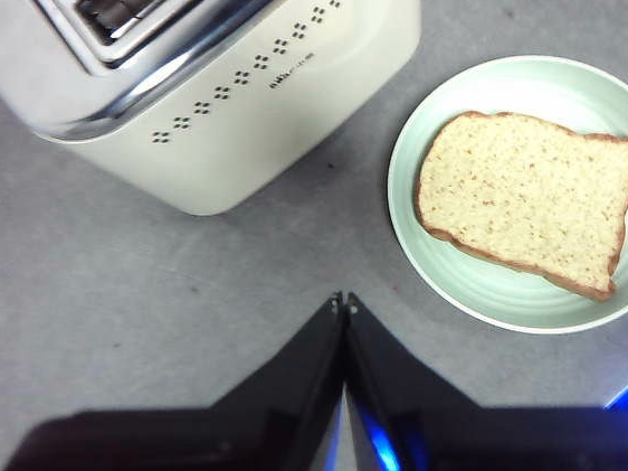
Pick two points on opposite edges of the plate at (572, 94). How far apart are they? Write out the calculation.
True size ≈ 20.0 cm
Edges: (539, 56), (539, 332)
Size in the image = 332 - 56 = 276 px
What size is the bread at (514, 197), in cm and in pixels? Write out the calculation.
True size ≈ 14.2 cm
Edges: (419, 177), (624, 220)
Size in the image = √((624 - 419)² + (220 - 177)²) = 209 px
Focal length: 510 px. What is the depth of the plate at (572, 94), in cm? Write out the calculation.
Distance = focal length · true size / size in the image = 510 · 20.0 / 276 = 37.0 cm
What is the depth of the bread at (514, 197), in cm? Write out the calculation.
Distance = focal length · true size / size in the image = 510 · 14.2 / 209 = 34.7 cm
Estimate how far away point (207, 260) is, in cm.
41.1
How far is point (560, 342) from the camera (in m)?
0.350
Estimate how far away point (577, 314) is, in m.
0.342
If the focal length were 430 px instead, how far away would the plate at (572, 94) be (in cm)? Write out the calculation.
Distance = focal length · true size / size in the image = 430 · 20.0 / 276 = 31.2 cm
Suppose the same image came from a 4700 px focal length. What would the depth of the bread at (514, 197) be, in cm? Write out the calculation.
Distance = focal length · true size / size in the image = 4700 · 14.2 / 209 = 319.3 cm
